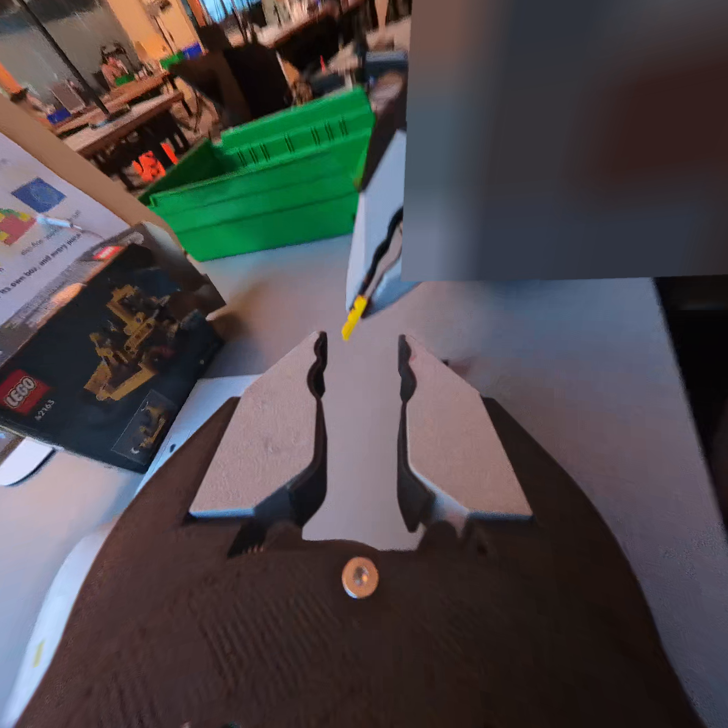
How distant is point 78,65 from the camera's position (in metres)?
4.201

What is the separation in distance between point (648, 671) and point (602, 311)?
9.41 inches

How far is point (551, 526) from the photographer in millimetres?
61

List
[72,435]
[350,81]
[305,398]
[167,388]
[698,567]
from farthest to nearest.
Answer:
1. [350,81]
2. [167,388]
3. [72,435]
4. [698,567]
5. [305,398]

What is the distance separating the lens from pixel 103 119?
1621 millimetres

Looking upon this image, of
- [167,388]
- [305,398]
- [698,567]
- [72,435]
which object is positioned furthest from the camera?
[167,388]

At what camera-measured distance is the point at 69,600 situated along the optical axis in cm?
17.5

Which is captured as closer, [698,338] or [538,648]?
[538,648]

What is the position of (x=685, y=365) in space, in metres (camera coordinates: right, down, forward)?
(0.290, 0.002, 0.275)

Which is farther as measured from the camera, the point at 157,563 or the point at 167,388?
the point at 167,388

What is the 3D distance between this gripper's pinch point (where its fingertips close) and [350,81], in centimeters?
57.5

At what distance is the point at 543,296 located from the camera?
0.808 feet

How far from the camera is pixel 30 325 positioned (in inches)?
7.39

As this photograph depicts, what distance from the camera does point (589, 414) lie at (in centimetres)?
18.4

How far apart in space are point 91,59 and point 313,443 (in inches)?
278.80

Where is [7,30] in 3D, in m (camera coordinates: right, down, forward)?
(-4.506, -4.209, 3.859)

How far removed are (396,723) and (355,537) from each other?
155 millimetres

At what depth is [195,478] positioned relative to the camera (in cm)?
7.0

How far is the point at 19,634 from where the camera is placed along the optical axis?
0.202 metres

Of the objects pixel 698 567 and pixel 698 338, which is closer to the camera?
pixel 698 567

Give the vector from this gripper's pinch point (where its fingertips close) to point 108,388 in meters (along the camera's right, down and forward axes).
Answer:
(-0.186, 0.033, 0.070)

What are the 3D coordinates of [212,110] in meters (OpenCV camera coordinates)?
(-2.305, -3.857, 4.647)

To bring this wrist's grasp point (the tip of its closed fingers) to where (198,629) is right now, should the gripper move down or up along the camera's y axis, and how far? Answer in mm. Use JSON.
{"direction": "down", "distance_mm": 53}

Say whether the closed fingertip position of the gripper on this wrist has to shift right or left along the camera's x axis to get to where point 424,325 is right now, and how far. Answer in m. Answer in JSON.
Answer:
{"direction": "right", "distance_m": 0.052}

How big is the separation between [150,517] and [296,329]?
0.257m

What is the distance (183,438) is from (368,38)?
57.69 inches

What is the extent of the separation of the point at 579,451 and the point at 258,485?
0.598ft
